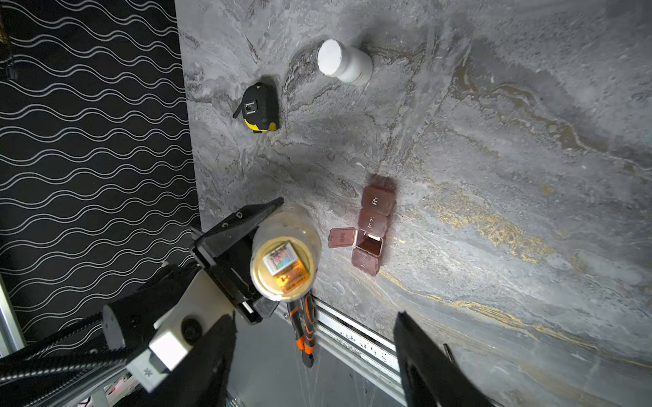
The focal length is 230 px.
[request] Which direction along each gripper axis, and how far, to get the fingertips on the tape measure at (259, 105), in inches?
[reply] 3.5 inches to the left / 1.8 inches up / 13.6 inches forward
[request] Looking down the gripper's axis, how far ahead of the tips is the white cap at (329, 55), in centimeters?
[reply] 21.3 centimeters
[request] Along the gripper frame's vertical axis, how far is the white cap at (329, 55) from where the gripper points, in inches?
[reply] 4.1 inches up
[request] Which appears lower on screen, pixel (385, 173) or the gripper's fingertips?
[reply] the gripper's fingertips
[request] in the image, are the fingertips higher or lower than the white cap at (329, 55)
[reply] lower
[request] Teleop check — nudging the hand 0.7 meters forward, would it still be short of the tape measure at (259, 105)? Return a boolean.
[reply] false
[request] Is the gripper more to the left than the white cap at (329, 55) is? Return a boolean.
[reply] true
